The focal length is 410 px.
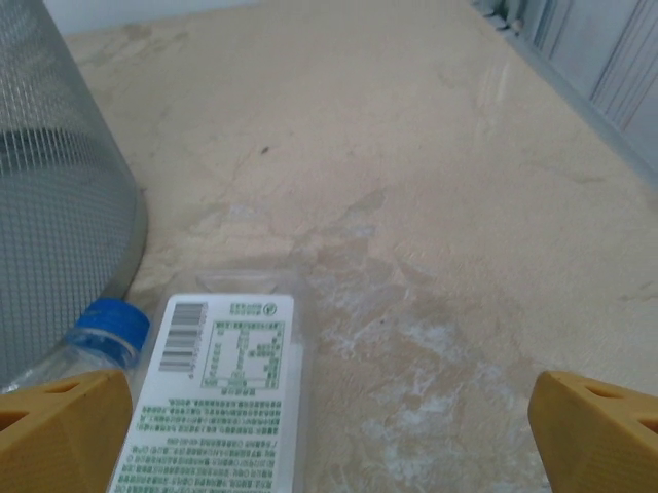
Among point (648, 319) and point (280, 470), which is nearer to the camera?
point (280, 470)

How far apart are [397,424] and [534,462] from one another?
0.175 ft

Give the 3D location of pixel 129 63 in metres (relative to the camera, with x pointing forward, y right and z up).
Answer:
(0.376, -0.185, 0.169)

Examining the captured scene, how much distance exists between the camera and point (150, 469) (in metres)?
0.127

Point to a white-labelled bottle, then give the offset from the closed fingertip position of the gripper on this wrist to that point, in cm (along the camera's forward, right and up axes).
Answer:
[221,402], offset (4.5, -3.7, -2.1)

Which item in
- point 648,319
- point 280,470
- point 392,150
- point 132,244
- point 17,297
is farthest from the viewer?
point 392,150

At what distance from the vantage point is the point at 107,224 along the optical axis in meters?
0.202

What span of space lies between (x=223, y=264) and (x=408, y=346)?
0.109m

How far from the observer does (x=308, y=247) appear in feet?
0.750

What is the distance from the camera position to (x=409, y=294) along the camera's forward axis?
205 millimetres

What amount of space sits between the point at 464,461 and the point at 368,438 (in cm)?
3.8

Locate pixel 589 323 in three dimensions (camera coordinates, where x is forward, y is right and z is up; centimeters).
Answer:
(18.8, 12.3, -3.7)

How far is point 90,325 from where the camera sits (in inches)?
6.89

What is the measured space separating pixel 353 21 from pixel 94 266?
33.0 cm

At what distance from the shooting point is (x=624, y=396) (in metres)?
0.076

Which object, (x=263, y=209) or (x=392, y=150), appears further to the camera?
(x=392, y=150)

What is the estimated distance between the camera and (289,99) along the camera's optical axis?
318 millimetres

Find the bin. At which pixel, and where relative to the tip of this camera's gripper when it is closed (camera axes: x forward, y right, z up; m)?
(51, 205), offset (0.071, -0.114, 0.050)

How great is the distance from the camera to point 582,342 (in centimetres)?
18.3
